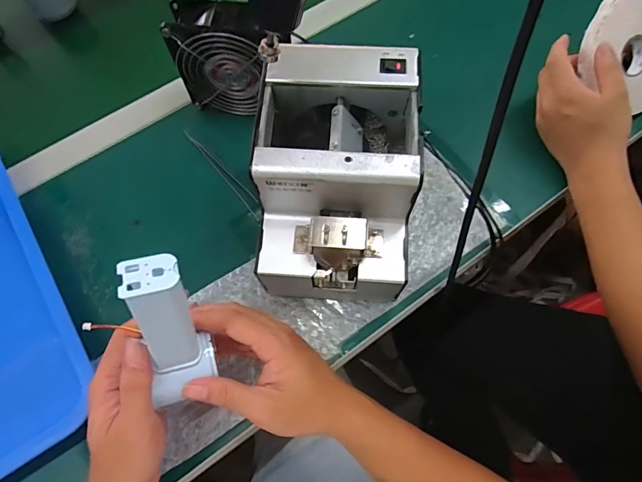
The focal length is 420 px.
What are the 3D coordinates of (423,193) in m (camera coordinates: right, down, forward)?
(0.111, -0.051, 0.452)

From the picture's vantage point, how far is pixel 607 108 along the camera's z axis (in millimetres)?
399

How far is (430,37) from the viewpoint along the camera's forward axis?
1.756ft

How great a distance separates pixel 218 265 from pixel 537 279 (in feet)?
3.03

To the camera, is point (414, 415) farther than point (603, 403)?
Yes

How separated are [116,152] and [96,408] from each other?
0.29 metres

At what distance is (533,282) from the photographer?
1.07 meters

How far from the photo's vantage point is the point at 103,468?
281 millimetres

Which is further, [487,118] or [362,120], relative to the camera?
[487,118]

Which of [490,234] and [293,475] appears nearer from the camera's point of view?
[490,234]

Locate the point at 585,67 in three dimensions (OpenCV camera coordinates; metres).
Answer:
(0.279, -0.183, 0.442)

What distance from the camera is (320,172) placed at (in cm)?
30.0

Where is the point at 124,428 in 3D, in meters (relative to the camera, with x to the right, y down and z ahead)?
(-0.132, 0.126, 0.281)

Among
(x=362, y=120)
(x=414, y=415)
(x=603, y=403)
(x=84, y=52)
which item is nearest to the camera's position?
(x=362, y=120)

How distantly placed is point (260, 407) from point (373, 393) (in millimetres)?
824

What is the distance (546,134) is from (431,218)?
156 mm

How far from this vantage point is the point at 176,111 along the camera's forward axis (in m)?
0.49

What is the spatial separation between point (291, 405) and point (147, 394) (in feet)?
0.33

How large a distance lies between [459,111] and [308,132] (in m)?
0.22

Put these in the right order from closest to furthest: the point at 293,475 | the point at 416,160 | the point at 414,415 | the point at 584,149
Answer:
the point at 416,160, the point at 584,149, the point at 293,475, the point at 414,415

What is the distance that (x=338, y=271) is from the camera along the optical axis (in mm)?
346

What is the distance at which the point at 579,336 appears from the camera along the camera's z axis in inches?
24.43

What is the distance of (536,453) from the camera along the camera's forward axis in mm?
1005
